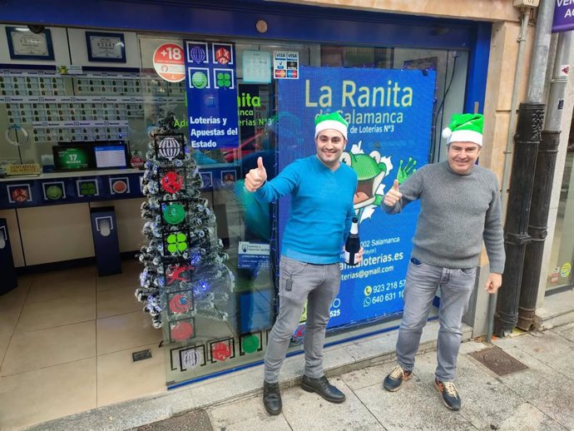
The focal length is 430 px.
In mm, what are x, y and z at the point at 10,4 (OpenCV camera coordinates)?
(-1484, -1131, 2287)

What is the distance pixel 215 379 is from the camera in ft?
10.7

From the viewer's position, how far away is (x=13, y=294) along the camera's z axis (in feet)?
16.0

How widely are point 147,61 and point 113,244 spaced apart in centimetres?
329

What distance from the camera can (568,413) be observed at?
3057 millimetres

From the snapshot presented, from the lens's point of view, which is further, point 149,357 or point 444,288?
point 149,357

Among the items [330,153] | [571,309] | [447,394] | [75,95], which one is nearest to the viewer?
[330,153]

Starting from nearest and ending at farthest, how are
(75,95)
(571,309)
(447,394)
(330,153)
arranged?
(330,153) → (447,394) → (571,309) → (75,95)

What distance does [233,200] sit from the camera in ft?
11.9

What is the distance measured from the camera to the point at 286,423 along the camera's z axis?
288 cm

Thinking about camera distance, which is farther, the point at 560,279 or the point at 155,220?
the point at 560,279

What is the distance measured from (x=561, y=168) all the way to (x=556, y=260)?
136 centimetres

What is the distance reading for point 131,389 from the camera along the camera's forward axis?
318cm

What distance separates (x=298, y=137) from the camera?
10.6ft

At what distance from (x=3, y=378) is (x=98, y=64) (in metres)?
4.04

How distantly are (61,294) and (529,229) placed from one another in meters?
5.00

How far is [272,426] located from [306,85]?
2.41m

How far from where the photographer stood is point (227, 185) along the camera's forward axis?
359 cm

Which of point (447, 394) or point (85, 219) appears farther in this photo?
point (85, 219)

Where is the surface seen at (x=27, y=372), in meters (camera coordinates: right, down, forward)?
(-2.08, 1.26, 3.42)

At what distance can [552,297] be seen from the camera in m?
4.74

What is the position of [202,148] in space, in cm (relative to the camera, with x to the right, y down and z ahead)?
(-60, -48, 303)

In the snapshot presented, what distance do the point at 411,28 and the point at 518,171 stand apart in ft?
5.03
